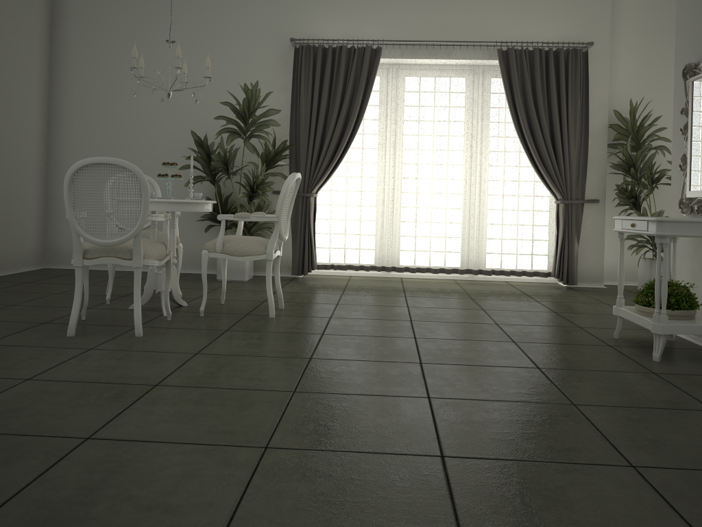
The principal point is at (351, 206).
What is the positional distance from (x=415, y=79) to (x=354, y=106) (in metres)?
0.79

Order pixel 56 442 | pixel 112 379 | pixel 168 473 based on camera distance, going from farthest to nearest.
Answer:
pixel 112 379 > pixel 56 442 > pixel 168 473

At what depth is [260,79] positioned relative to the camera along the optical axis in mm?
6934

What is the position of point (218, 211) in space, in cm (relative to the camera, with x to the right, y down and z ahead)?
(-144, 6, 658)

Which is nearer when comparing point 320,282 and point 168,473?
point 168,473

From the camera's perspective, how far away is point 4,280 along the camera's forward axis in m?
5.86

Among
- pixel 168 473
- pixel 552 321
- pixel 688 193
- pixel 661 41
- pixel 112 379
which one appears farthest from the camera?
pixel 661 41

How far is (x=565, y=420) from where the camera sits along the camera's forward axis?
238 centimetres

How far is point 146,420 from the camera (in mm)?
2242

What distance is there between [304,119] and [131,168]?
10.9 ft

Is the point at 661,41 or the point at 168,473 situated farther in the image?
the point at 661,41

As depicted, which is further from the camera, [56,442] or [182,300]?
[182,300]

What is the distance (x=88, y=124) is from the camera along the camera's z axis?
7.05m

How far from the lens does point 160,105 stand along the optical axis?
7.00m

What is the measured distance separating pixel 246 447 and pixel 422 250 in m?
4.89

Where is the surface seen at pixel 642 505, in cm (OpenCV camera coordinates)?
(82, 84, 170)

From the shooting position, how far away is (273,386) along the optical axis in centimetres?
271

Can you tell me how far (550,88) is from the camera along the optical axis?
651 centimetres

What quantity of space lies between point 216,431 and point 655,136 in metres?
5.83

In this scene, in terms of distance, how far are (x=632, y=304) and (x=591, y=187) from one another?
164 cm

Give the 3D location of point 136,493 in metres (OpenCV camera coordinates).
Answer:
(-0.60, 0.80, 1.68)

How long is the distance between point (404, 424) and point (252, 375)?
0.90 meters

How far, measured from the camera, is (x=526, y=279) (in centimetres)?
700
